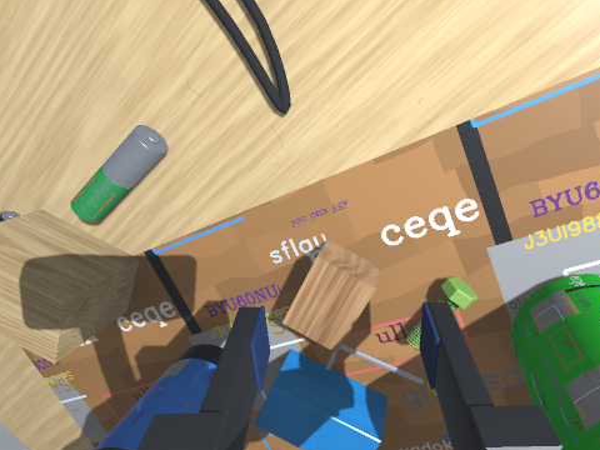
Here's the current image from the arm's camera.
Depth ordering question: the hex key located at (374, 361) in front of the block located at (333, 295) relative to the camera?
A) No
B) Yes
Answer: A
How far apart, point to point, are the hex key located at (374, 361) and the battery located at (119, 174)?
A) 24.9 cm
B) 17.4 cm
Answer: B
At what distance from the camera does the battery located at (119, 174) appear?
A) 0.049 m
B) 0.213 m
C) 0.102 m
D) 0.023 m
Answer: B
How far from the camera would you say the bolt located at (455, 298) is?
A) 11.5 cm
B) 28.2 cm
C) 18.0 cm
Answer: C
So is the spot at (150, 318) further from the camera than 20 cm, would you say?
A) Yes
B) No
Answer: A
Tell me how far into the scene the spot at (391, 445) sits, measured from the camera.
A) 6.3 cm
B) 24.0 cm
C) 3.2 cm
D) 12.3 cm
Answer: B
